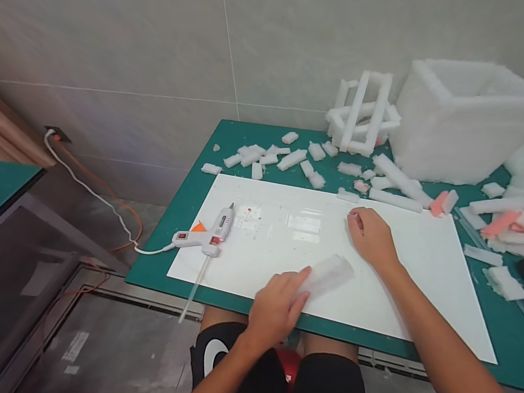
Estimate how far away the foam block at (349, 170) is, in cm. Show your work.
Edges: (337, 166), (361, 172)
Real size ≈ 7.1 cm
Size in pixels = √((361 - 337)² + (172 - 166)²) = 25 px
Focal length ≈ 220 px
Distance from the camera = focal length · real size / size in pixels = 220 · 7.1 / 25 = 62.5 cm
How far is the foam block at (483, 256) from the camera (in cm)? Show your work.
Edges: (463, 249), (502, 262)
Real size ≈ 8.9 cm
Size in pixels = √((502 - 463)² + (262 - 249)²) = 41 px
Distance from the camera = focal length · real size / size in pixels = 220 · 8.9 / 41 = 47.8 cm
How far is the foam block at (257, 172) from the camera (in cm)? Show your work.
Edges: (257, 162), (257, 180)
Real size ≈ 5.1 cm
Size in pixels = 180 - 162 = 18 px
Distance from the camera = focal length · real size / size in pixels = 220 · 5.1 / 18 = 62.3 cm
